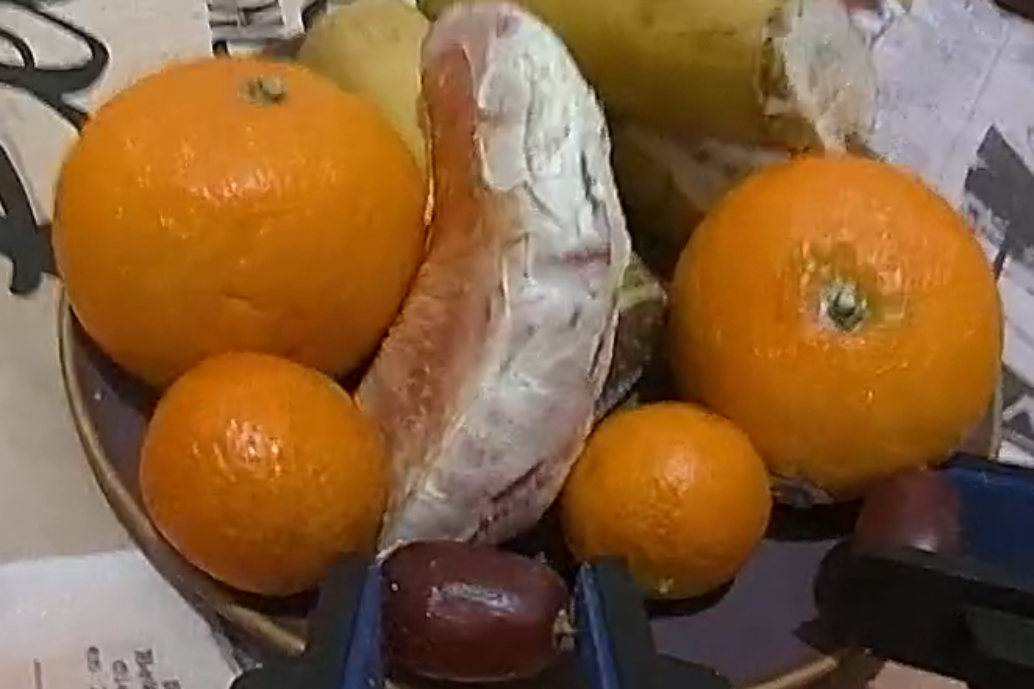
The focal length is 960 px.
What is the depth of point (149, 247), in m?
0.14
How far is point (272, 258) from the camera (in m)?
0.14
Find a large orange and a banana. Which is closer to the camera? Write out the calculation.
Large orange: at (231, 200), depth ≈ 14.0 cm
Banana: at (700, 53), depth ≈ 17.1 cm
Comparison: 14.0 < 17.1
Answer: large orange
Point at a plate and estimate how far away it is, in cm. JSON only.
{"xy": [742, 631], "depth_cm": 14.8}
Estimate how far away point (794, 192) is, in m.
0.15
